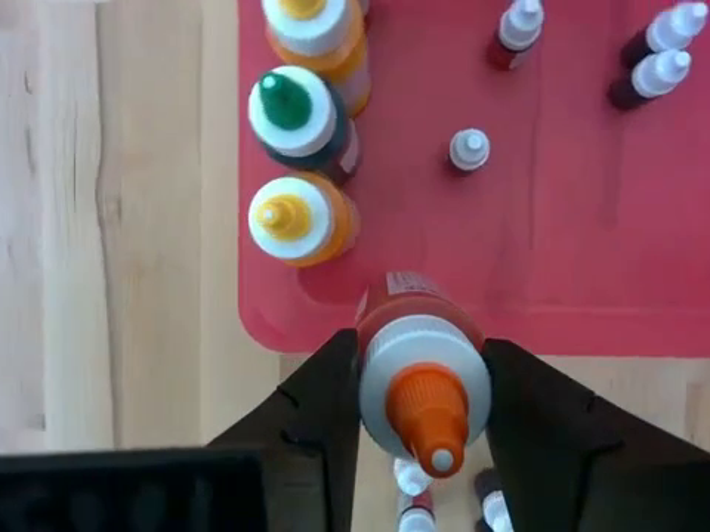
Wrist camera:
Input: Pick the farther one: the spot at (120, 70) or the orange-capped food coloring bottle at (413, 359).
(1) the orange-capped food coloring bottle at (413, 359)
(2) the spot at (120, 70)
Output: 2
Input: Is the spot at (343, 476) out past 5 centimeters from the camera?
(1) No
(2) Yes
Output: 2
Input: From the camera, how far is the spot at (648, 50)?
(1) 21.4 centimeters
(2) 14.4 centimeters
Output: 1
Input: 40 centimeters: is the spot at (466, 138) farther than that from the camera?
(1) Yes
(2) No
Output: 2
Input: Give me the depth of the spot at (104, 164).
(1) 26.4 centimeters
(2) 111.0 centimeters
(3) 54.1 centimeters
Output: 1
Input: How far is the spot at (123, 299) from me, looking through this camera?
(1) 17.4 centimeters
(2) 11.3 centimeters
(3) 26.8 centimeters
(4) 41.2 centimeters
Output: 3
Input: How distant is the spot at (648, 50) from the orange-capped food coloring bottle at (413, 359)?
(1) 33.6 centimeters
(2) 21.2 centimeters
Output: 2
